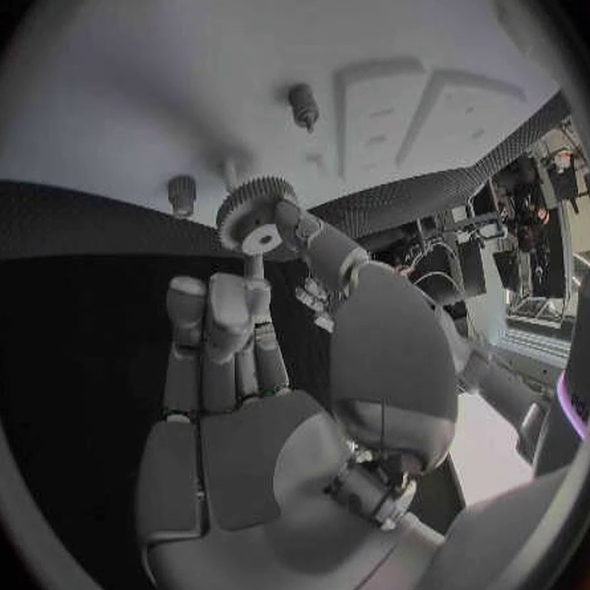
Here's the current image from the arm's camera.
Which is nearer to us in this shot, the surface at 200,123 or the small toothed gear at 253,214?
surface at 200,123
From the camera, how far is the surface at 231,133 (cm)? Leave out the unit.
8.6
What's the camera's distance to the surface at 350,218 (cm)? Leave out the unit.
35.1
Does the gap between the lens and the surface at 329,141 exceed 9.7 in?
No
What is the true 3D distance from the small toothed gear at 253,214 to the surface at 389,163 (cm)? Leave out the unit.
15.0
